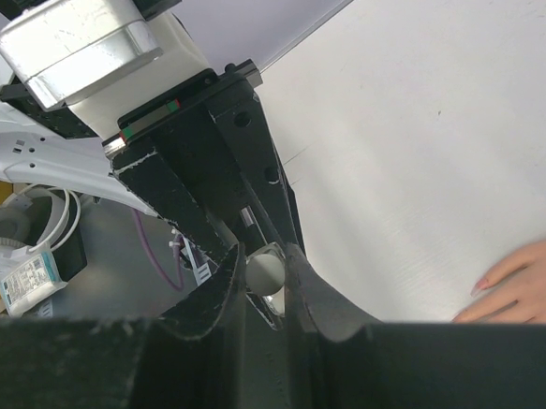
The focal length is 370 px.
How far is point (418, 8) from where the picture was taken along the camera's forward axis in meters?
0.58

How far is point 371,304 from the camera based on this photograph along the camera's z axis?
45.0cm

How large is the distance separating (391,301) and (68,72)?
1.378 feet

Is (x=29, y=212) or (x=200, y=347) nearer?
(x=200, y=347)

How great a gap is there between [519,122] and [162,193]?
1.516ft

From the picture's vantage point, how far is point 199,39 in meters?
0.68

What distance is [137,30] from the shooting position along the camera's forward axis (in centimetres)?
10.8

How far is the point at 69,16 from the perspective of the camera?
102 millimetres

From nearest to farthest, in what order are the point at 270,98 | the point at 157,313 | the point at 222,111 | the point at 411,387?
the point at 411,387
the point at 222,111
the point at 157,313
the point at 270,98

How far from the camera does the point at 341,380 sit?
0.157 feet

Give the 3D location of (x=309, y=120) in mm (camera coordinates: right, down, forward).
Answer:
(60, -138, 600)

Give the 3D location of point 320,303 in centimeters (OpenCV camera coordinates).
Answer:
(1.1, 2.3, 8.6)

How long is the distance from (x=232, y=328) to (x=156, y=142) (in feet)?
0.36

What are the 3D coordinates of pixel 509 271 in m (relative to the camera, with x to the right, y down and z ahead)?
(0.248, 0.071, 0.381)

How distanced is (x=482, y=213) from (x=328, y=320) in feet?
1.40

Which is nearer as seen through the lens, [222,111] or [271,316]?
[222,111]

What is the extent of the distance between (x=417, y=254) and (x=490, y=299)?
0.09 m

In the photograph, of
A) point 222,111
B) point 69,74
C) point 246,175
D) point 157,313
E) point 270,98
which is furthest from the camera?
point 270,98

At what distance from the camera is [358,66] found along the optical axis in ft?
1.95

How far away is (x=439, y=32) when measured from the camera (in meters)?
0.55

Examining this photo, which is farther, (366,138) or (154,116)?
(366,138)

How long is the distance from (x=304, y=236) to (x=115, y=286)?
0.37 meters

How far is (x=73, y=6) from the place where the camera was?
0.10 m
